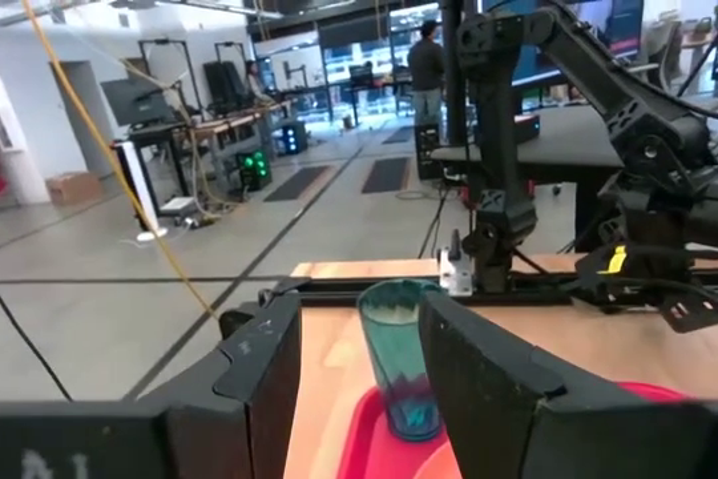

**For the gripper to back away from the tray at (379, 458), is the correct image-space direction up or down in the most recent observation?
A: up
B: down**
A: up

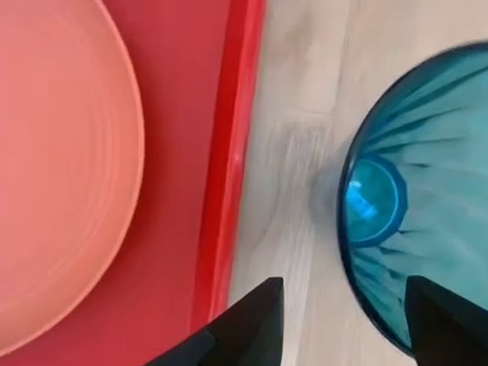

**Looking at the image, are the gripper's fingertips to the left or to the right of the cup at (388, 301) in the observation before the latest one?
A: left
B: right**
A: left

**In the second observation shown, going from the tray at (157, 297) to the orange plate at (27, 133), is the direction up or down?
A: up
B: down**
A: up

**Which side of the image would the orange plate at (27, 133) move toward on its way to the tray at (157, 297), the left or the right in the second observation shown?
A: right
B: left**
A: right

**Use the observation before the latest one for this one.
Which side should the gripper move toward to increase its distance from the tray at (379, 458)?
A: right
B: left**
B: left

